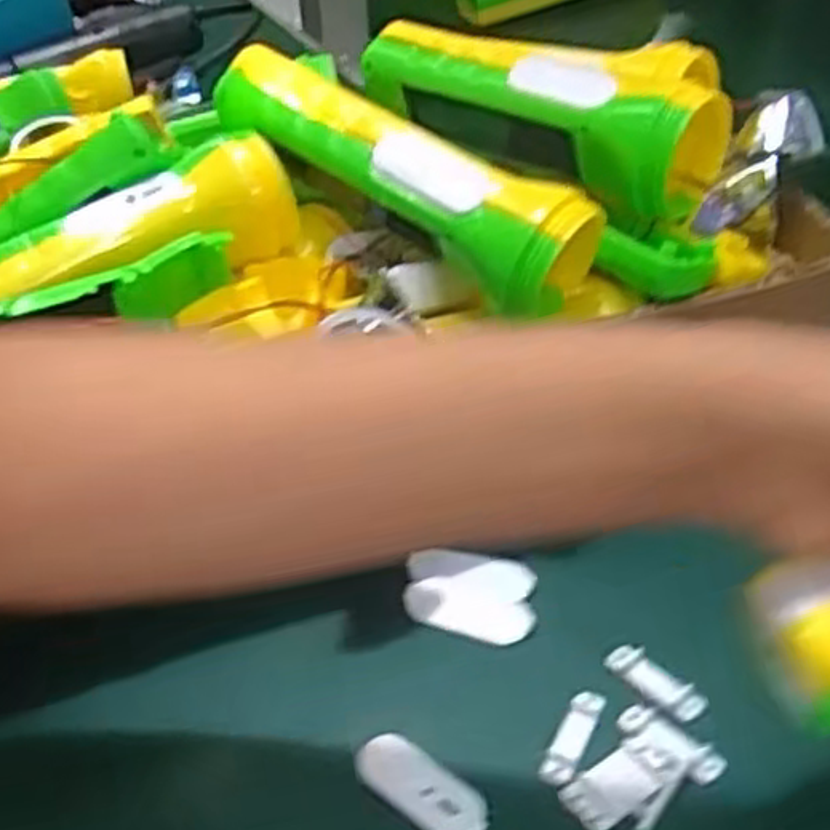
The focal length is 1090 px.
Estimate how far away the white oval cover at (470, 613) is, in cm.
43.1
